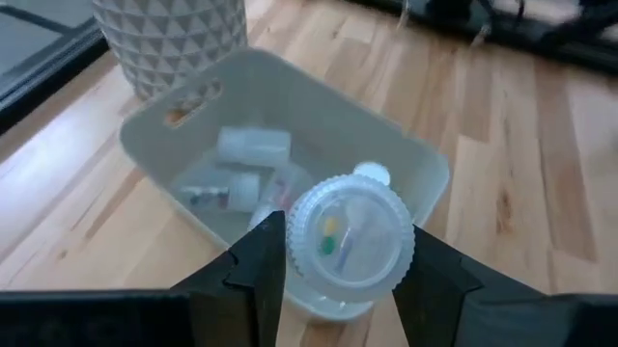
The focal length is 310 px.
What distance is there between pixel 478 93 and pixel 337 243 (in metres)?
0.379

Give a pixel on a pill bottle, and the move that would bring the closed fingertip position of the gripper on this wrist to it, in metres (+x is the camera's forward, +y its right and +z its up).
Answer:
(350, 241), offset (-0.027, 0.000, 0.002)

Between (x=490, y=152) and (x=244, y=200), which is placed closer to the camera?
(x=244, y=200)

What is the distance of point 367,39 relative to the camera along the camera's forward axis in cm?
43.0

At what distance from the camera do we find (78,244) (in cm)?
24.2

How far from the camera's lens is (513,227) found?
28.4 centimetres

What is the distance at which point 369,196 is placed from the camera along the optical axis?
0.083m

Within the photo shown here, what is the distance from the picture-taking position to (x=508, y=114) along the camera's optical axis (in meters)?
0.367

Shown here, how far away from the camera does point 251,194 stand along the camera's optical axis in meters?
0.267

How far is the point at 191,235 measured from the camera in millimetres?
253

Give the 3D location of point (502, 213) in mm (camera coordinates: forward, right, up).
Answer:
(291, 179, -35)

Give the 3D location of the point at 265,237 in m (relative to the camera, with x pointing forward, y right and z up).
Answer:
(0.084, -0.012, -0.016)

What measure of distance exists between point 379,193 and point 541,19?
529 millimetres

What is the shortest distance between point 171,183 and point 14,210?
0.128 metres

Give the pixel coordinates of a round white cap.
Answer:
(373, 174)

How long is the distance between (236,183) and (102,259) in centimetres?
11.6

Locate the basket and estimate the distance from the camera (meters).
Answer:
[425, 174], 0.214 meters

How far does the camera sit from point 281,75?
0.258m

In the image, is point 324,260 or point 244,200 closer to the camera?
point 324,260

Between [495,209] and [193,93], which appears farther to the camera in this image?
[495,209]
